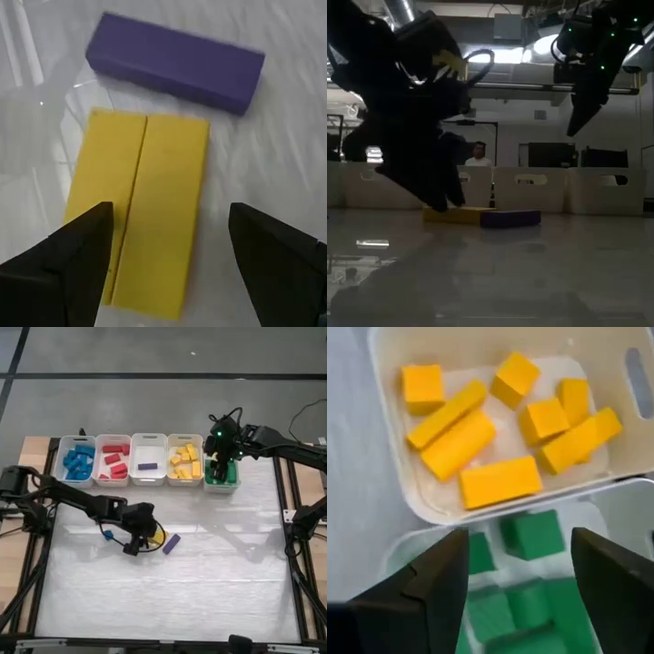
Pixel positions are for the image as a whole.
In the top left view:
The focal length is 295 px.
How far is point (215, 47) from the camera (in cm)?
12.6
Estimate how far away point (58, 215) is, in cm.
13.0
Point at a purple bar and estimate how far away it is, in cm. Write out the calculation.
Position in the image: (174, 62)
Opposite edges: (91, 37), (256, 86)
Span in pixels = √((256 − 91)² + (86 − 37)²) = 172 px
True span ≈ 7.7 cm
Depth = focal length × true span ÷ span in pixels = 295 × 7.7 ÷ 172 = 13.2 cm
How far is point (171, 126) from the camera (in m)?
0.117
